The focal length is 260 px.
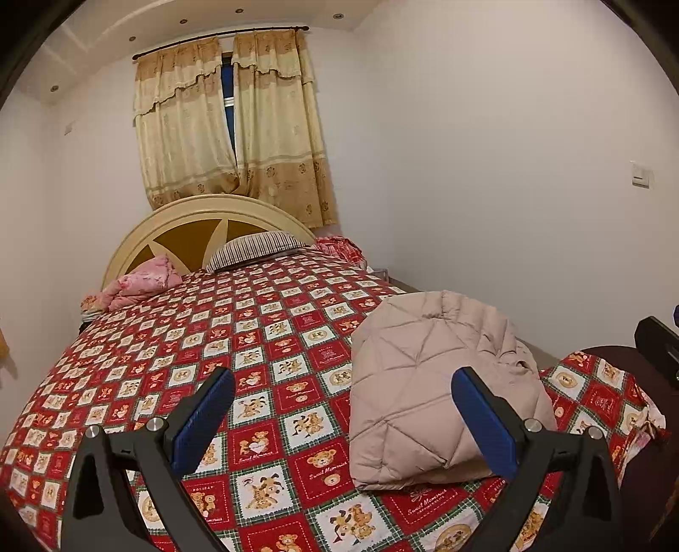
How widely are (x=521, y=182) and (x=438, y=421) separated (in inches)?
48.35

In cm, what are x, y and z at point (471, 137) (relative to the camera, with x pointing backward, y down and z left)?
(-110.6, -82.2, -68.8)

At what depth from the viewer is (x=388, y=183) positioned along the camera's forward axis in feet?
6.214

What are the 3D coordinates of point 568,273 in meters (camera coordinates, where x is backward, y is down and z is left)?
(-0.877, -0.084, -1.038)

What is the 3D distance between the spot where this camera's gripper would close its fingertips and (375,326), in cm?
31.3

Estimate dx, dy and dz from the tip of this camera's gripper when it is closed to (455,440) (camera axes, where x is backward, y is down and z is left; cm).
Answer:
(-9.7, 12.3, -11.9)

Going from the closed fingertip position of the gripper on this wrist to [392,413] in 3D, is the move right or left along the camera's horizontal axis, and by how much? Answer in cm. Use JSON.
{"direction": "right", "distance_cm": 5.8}

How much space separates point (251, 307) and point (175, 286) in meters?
0.791

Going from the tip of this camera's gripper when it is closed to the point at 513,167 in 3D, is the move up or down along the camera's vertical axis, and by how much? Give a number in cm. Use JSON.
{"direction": "up", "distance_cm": 63.2}

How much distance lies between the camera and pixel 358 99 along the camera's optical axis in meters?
1.725

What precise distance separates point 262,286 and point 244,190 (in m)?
0.921

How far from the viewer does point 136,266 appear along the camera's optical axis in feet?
4.686

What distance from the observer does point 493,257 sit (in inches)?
50.55

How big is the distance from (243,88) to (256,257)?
1.271m

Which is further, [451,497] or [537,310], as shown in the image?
[537,310]

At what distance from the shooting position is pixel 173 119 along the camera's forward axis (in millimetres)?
1247

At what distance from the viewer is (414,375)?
318 millimetres

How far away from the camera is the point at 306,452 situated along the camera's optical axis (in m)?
0.348

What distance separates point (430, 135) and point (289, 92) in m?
1.060

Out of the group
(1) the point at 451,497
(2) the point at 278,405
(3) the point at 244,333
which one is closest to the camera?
(1) the point at 451,497

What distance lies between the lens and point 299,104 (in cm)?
154.2

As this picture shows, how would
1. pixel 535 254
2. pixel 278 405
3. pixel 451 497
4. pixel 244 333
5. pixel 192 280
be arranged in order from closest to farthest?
pixel 451 497 < pixel 278 405 < pixel 244 333 < pixel 535 254 < pixel 192 280

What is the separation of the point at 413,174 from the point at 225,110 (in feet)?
4.612

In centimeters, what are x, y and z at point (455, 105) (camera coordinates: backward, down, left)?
(-109.1, -103.5, -62.6)

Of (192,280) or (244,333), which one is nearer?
(244,333)

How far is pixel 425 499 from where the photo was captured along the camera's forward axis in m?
0.246

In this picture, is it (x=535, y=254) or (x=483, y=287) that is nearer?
(x=535, y=254)
